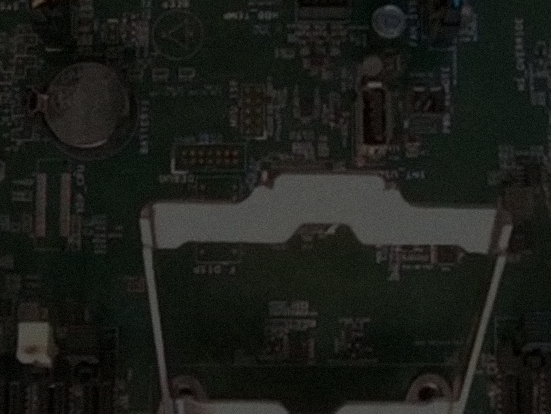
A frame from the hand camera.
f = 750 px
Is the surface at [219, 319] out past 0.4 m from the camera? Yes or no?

No.

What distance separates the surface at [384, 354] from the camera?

The depth is 0.168 m.

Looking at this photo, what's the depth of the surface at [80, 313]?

0.170 m from the camera.

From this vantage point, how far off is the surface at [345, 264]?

The surface at [345, 264] sits about 0.172 m away.

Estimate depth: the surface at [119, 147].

Looks like 0.177 m.

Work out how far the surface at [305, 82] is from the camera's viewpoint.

Roughly 0.180 m from the viewpoint.

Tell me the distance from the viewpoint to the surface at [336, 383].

The camera is 0.167 m from the surface at [336, 383].

